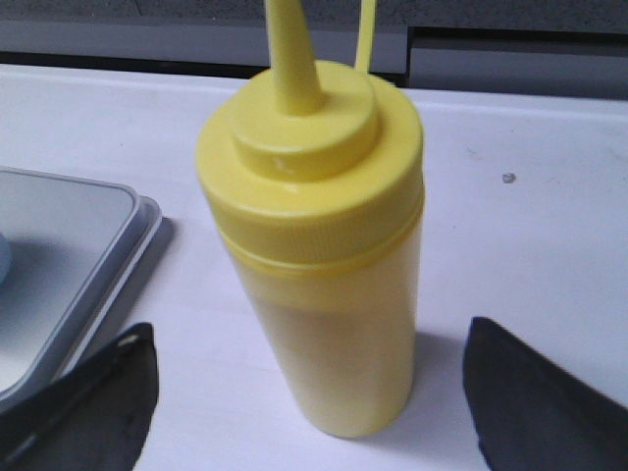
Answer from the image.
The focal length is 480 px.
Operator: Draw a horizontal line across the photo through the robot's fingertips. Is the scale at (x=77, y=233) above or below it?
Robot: Above
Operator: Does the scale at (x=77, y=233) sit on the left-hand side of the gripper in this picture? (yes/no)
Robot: Yes
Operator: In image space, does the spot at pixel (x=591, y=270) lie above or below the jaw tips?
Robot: Above
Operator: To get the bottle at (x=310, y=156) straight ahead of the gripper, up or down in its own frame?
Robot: Up
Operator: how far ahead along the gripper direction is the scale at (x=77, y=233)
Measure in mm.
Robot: 173 mm
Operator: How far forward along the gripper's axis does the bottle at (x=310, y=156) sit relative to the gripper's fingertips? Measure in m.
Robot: 0.012 m
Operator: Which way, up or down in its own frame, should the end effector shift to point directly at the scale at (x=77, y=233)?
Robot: Down
